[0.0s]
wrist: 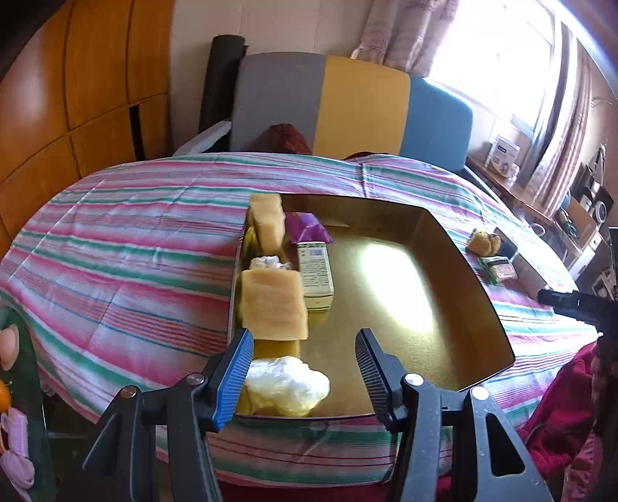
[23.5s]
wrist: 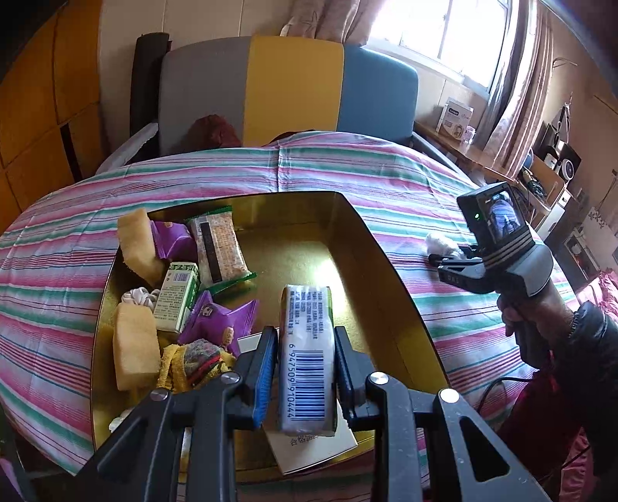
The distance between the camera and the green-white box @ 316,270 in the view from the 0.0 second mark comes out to 24.5cm.
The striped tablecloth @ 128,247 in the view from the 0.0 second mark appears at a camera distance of 28.9cm.
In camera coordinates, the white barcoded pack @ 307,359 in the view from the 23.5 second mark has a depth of 9.5cm.
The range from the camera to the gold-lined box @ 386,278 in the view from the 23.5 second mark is 22.9cm.
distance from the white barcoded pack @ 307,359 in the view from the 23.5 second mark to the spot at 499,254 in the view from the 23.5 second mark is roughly 21.3cm
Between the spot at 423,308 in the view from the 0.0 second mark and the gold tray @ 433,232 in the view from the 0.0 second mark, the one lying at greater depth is the gold tray @ 433,232 in the view from the 0.0 second mark.
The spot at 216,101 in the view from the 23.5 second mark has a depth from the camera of 72.1cm.
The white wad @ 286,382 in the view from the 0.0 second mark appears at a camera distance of 16.1cm.
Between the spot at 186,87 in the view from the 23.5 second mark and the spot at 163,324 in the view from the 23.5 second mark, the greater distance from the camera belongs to the spot at 186,87 in the view from the 23.5 second mark.
